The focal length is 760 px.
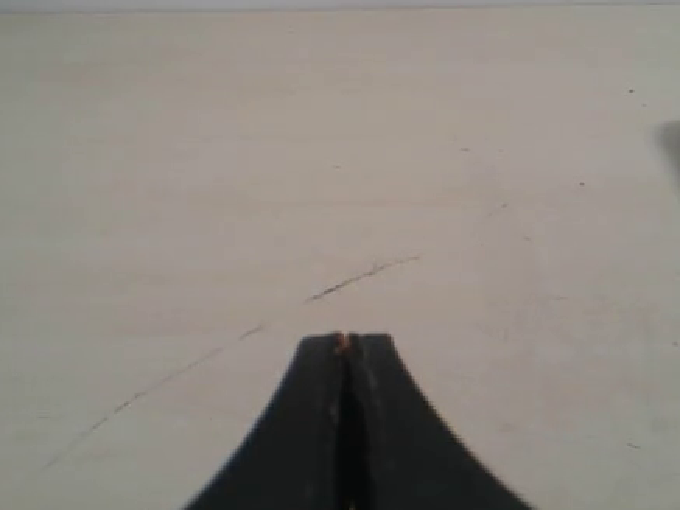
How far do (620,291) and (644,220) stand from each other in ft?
0.211

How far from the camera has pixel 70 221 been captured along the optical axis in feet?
1.408

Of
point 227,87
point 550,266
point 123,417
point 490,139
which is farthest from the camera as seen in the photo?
point 227,87

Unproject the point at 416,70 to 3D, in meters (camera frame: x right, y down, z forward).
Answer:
(0.058, -0.139, 0.567)

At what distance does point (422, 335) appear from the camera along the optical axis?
14.24 inches

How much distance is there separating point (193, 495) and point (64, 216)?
0.652ft

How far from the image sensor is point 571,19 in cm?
63.9

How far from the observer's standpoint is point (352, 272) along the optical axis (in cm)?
39.4

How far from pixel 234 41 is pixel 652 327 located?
0.397 metres

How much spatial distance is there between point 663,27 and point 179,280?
46.5cm

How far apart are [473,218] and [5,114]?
12.86 inches

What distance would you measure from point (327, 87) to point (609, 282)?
253 millimetres

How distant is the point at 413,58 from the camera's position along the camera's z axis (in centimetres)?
58.4

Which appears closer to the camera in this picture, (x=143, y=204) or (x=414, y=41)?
(x=143, y=204)

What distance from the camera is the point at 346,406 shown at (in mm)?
98

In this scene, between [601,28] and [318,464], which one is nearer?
[318,464]

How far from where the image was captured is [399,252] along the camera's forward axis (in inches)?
16.01

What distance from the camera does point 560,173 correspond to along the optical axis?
0.462m

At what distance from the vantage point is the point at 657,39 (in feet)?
1.987

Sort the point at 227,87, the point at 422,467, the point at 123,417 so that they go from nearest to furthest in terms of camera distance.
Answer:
the point at 422,467, the point at 123,417, the point at 227,87

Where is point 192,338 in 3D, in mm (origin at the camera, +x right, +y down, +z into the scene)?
(-69, 39, 362)

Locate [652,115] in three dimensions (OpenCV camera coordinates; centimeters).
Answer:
(21.0, -9.4, 51.3)

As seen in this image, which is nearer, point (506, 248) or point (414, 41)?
point (506, 248)
